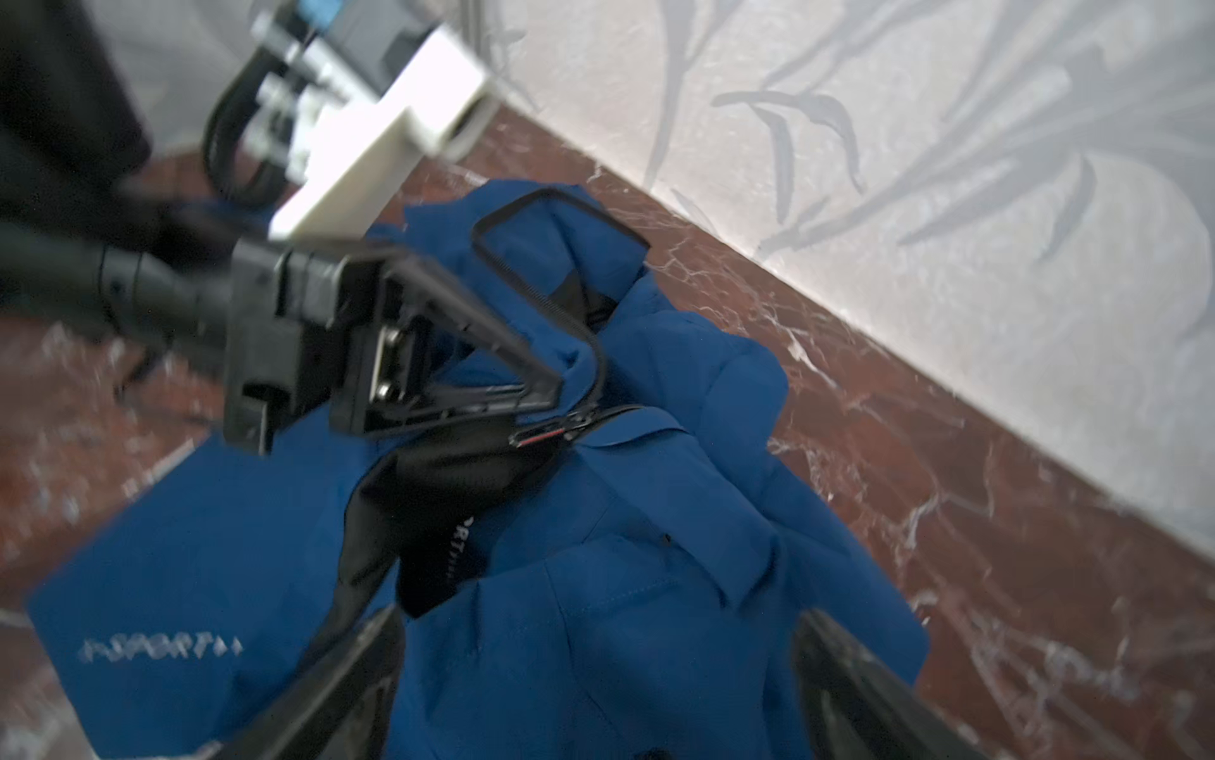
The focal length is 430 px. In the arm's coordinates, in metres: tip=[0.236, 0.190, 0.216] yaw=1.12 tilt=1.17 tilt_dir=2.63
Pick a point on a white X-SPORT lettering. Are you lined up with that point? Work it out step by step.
White X-SPORT lettering: at (162, 647)
Spot straight below the gripper: (549, 689)
Offset right in the picture: about -0.189 m
Offset up in the picture: about 0.022 m
Picture right, in the arm's axes = (cos(yaw), sin(yaw)) = (cos(1.12), sin(1.12)) = (0.436, 0.900)
Picture up, in the arm's axes = (-sin(yaw), cos(yaw)) = (-0.900, 0.436)
Move = offset right * picture right + offset up * picture up = -0.189 * (0.436, 0.900) + 0.022 * (-0.900, 0.436) = (-0.102, -0.161) m
Goal = tip + move = (0.236, 0.190) + (-0.102, -0.161) = (0.134, 0.029) m
Length of the move = sqrt((-0.102)^2 + (-0.161)^2) = 0.191 m
Lined up (within 0.02 m)? 0.191 >= 0.02, so no
